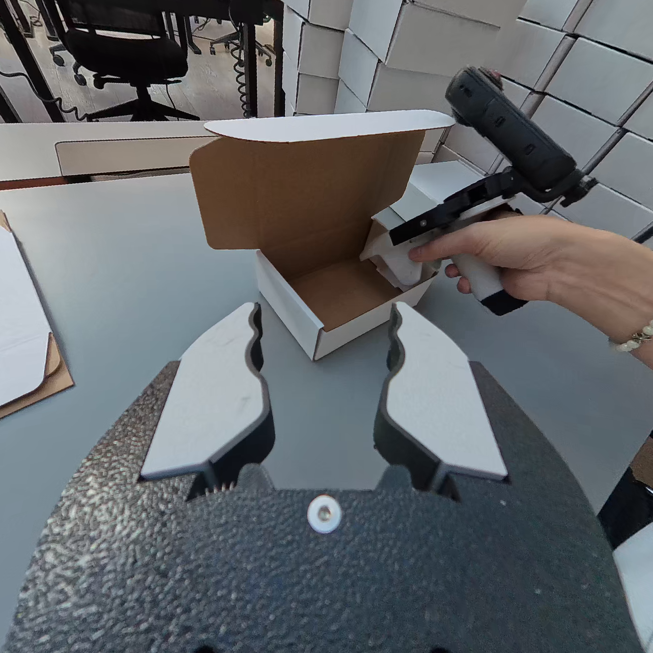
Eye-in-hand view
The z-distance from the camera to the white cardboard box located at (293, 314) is 242 mm.
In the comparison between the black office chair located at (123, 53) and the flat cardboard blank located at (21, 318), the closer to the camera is the flat cardboard blank.
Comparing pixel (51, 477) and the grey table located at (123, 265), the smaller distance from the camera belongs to pixel (51, 477).
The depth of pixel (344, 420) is 232 mm.
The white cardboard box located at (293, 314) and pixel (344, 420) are 101 mm apart.
